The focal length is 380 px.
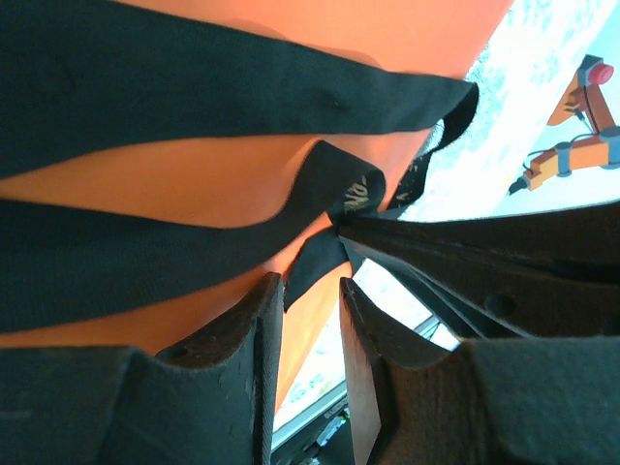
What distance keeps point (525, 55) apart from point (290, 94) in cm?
27.1

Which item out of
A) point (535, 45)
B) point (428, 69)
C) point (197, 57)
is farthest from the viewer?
point (535, 45)

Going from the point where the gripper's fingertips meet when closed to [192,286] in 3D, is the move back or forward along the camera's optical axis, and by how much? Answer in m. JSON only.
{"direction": "back", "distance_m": 0.033}

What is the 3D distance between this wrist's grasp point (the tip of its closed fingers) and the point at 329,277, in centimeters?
4.2

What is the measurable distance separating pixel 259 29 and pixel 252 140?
0.096 feet

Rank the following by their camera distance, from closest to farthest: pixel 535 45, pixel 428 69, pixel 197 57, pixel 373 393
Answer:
pixel 373 393, pixel 197 57, pixel 428 69, pixel 535 45

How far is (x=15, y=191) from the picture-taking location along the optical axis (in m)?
0.072

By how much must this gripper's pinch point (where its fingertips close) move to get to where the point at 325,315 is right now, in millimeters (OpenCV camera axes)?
(9, 27, 63)

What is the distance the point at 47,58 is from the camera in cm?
6.5

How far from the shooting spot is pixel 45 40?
6.4cm

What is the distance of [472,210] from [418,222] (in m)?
0.305

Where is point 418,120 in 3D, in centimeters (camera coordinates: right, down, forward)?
(5.1, -5.2, 17.4)

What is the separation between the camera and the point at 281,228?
140mm

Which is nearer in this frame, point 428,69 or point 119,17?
point 119,17

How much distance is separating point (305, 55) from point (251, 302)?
0.073 metres

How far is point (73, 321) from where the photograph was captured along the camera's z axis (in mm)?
92

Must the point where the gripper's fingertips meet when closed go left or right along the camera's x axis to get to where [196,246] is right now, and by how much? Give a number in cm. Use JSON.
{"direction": "left", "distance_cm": 3.4}

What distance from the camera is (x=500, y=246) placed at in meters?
0.126

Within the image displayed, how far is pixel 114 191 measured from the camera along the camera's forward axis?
87 mm

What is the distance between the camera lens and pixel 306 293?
0.584 feet

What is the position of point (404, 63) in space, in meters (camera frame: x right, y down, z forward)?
(0.038, -0.066, 0.147)

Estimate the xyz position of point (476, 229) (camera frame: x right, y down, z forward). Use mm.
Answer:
(60, -1, 135)

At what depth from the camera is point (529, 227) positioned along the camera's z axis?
0.122 metres

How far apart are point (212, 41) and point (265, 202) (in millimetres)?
56

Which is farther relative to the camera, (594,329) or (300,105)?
(300,105)

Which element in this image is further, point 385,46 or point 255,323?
point 385,46

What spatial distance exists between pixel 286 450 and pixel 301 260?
286mm
